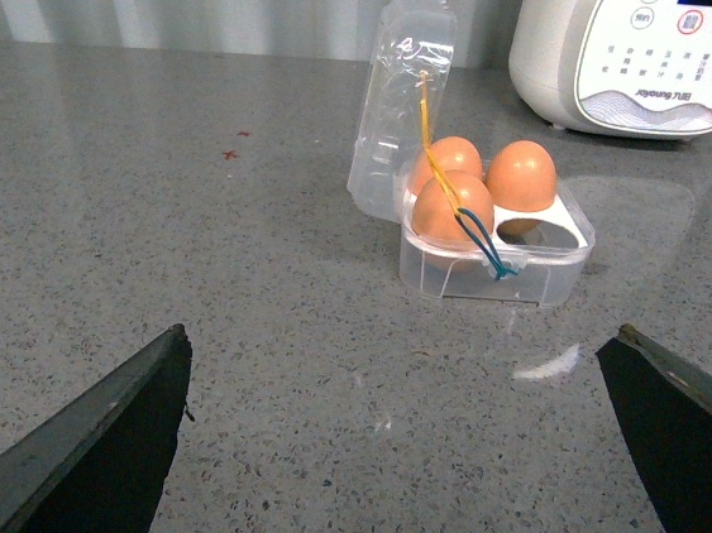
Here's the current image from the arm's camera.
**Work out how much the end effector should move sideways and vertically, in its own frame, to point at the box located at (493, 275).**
Right by 62 mm / down by 72 mm.

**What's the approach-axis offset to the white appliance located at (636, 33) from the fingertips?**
360 mm.

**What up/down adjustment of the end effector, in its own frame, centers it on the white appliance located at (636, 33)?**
Up by 10 mm.

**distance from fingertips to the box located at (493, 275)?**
160 mm.

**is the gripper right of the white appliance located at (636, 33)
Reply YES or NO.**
NO.

